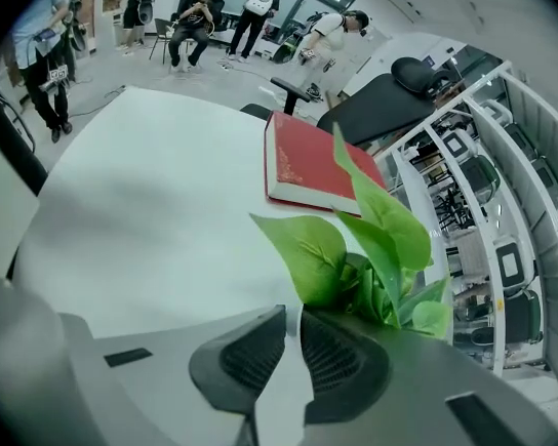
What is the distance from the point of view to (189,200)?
0.19m

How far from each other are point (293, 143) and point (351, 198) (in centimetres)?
12.8

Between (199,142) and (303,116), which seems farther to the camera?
(303,116)

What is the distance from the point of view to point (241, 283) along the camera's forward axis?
0.17 metres

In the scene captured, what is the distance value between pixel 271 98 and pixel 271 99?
29 millimetres

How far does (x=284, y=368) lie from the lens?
149 mm

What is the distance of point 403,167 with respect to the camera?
110.5cm

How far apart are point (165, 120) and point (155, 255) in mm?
232

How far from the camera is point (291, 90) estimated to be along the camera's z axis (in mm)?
706

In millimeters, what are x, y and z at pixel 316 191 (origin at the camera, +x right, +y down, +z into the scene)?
(52, -45, 211)

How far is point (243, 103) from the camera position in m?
1.58

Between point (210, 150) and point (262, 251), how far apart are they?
0.585 ft

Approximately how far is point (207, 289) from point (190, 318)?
3.7 cm

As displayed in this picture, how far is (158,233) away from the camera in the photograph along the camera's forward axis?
0.521 ft

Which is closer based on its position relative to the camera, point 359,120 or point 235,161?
point 235,161

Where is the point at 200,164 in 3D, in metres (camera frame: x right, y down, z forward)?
(-0.116, -0.086, 0.212)

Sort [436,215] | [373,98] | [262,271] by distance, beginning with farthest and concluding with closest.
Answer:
1. [436,215]
2. [373,98]
3. [262,271]

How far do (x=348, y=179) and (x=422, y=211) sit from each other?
4.117 ft

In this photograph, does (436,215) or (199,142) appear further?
(436,215)

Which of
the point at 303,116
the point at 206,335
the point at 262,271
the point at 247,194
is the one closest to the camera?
the point at 206,335

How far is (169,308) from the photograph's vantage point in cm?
13.5

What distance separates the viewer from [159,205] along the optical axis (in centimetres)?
17.0

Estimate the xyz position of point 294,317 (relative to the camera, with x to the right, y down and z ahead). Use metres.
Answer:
(0.019, 0.123, 0.181)
